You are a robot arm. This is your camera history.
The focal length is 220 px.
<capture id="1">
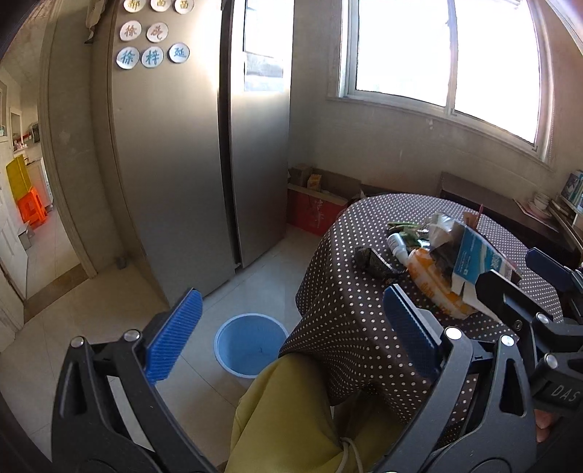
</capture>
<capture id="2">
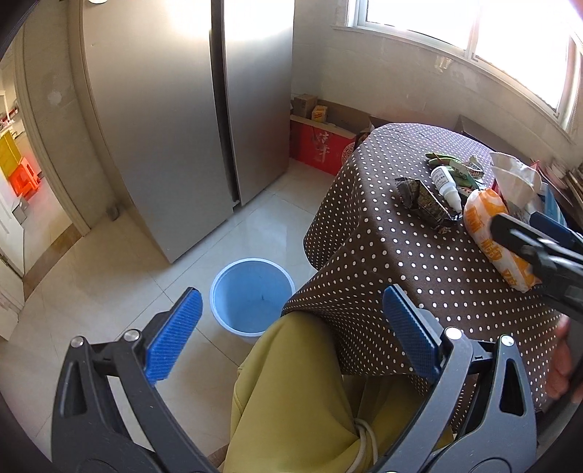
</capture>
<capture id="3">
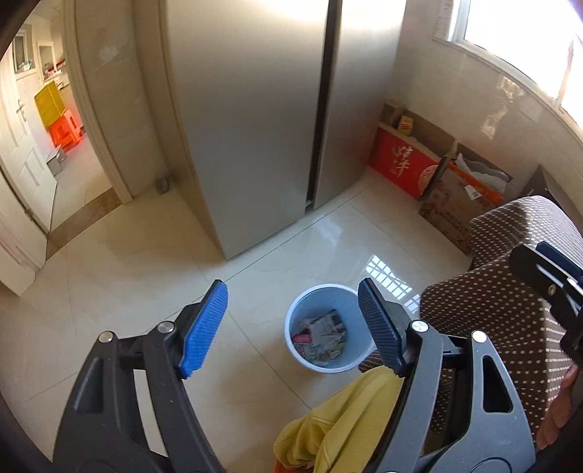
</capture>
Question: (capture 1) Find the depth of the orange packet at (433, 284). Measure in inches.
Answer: 9.4

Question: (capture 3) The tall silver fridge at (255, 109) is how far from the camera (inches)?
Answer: 20.6

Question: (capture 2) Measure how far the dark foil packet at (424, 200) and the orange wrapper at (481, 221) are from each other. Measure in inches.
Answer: 2.6

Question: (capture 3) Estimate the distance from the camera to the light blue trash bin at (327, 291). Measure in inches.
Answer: 24.2

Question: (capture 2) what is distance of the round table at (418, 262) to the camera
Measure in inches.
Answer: 6.6

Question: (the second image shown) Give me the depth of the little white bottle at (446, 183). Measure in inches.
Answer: 8.5

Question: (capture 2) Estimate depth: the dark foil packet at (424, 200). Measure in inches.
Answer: 7.6

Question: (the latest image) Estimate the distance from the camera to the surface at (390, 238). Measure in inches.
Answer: 41.8

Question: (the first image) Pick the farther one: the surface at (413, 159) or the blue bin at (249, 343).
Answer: surface at (413, 159)

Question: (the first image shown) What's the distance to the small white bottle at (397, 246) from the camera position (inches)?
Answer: 13.0

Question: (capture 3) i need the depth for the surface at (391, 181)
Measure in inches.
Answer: 52.0

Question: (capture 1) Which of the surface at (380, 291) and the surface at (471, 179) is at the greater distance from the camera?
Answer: surface at (471, 179)

